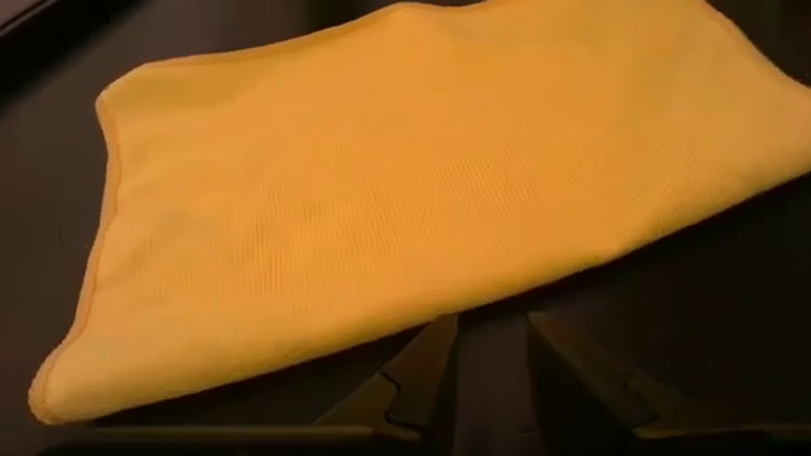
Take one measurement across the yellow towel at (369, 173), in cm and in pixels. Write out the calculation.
Physical span ≈ 29.6 cm
Edge pixels: (93, 250), (769, 63)
Apparent span = √((769 − 93)² + (250 − 63)²) = 701 px
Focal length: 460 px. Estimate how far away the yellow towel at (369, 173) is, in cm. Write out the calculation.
Distance = focal length × physical span ÷ apparent span = 460 × 29.6 ÷ 701 = 19.4 cm
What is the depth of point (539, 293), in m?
0.163
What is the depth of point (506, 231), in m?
0.166
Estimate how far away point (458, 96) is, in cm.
21.2
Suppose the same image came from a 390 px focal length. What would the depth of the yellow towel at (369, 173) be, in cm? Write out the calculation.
Distance = focal length × physical span ÷ apparent span = 390 × 29.6 ÷ 701 = 16.5 cm
